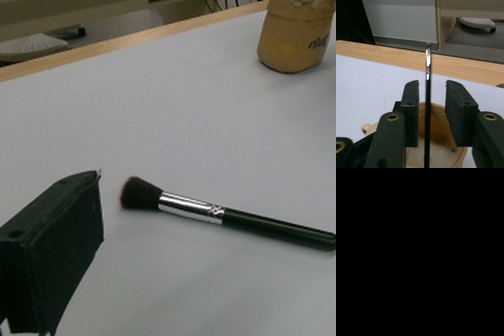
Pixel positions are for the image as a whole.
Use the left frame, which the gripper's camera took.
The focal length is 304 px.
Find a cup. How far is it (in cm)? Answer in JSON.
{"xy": [296, 36], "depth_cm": 32.6}
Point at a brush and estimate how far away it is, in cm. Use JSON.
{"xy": [230, 219], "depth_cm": 20.0}
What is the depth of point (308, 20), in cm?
31.4
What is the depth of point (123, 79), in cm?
35.7
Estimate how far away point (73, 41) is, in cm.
189.9
